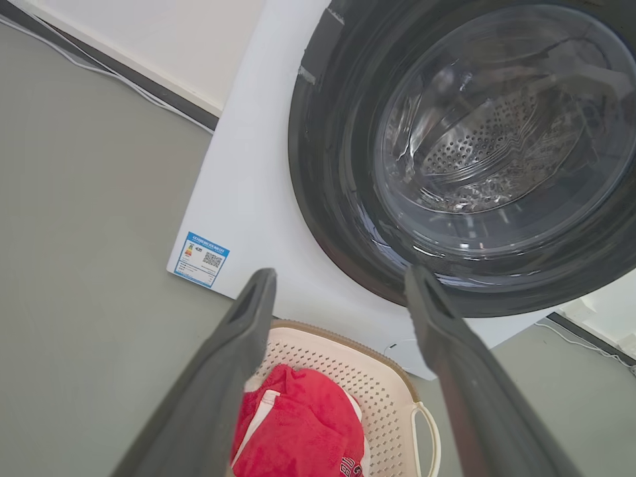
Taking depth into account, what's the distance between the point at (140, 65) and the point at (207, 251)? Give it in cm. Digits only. 69.8
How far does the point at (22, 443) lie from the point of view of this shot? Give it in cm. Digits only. 39.3
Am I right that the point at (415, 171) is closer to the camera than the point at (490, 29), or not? No
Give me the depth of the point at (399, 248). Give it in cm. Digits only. 46.2
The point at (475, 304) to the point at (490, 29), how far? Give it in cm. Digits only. 36.5
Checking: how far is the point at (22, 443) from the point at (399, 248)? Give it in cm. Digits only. 52.6
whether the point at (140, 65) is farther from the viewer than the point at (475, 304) Yes
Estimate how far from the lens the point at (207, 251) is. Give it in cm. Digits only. 57.2
